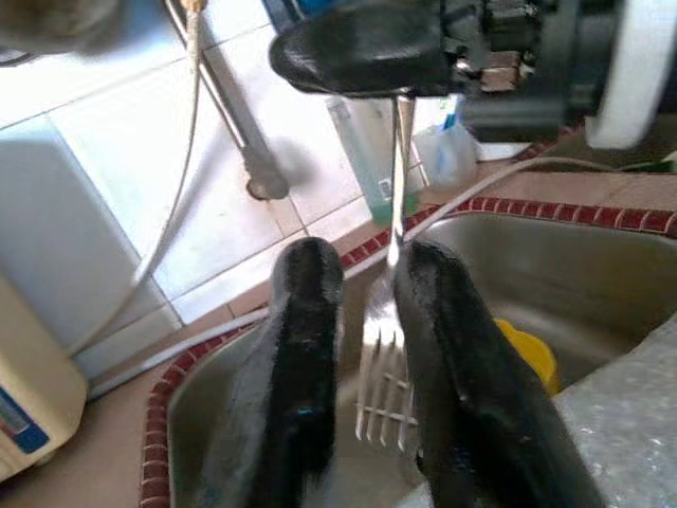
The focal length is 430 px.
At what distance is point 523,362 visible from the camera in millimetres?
66

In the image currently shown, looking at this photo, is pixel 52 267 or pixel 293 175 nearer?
pixel 52 267

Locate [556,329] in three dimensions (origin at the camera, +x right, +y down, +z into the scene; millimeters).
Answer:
(238, 80, 465)

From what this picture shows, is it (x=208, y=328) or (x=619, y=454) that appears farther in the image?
(x=208, y=328)

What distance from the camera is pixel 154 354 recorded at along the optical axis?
47.9cm

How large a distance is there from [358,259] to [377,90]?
37.9 cm

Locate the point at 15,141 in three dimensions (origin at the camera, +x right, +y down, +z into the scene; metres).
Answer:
(-0.333, -0.119, 0.432)

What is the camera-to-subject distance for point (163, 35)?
47.3 cm

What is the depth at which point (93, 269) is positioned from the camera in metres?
0.471

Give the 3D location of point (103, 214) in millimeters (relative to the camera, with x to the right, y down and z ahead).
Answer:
(-263, -47, 469)

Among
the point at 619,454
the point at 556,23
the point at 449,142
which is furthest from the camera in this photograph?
the point at 449,142

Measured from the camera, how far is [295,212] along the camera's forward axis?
0.561 metres

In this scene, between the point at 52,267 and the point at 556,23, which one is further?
the point at 52,267

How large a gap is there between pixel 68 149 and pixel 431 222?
0.413 metres

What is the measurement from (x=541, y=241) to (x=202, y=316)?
0.400 metres

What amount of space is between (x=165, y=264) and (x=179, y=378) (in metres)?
0.145

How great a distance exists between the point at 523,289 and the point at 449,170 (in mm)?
181

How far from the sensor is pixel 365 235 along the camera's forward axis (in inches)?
22.21

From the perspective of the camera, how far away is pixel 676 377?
183 mm

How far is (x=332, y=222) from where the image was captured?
0.585 metres

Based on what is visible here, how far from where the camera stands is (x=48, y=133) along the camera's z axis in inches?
17.41

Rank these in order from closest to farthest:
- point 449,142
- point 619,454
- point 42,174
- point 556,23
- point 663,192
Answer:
point 556,23, point 619,454, point 663,192, point 42,174, point 449,142

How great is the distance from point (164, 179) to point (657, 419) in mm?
486
